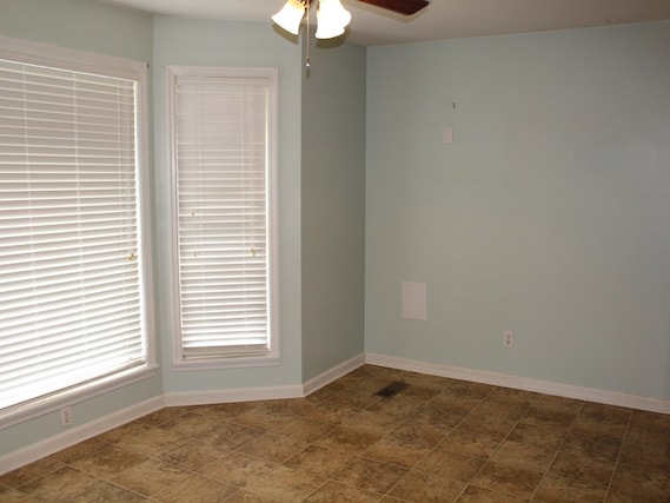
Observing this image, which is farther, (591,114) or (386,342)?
(386,342)

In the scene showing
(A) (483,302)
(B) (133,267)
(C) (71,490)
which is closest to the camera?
(C) (71,490)

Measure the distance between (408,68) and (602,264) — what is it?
2042mm

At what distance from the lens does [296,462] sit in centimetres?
336

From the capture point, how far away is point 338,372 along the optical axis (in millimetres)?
4750

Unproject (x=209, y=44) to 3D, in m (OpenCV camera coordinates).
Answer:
(-0.81, -1.34, 3.91)

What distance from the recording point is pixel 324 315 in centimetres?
454

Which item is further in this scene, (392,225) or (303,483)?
(392,225)

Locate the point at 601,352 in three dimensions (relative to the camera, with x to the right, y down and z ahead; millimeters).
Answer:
(1852, 704, 4190)

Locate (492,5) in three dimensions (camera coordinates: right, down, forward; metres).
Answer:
(0.91, -1.42, 3.48)

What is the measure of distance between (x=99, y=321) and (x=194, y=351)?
721mm

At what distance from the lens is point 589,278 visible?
4.18 m

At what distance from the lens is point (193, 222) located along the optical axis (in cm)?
405

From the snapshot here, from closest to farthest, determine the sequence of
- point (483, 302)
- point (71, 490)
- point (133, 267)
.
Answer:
point (71, 490), point (133, 267), point (483, 302)

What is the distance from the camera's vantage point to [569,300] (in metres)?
4.26

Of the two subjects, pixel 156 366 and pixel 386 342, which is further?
pixel 386 342

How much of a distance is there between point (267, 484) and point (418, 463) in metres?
0.84

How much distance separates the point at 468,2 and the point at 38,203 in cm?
263

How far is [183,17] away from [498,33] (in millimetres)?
2155

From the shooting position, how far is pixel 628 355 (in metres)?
4.10

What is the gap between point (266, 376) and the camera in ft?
14.0

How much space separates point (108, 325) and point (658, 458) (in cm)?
332

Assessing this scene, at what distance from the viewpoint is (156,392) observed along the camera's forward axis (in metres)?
4.07
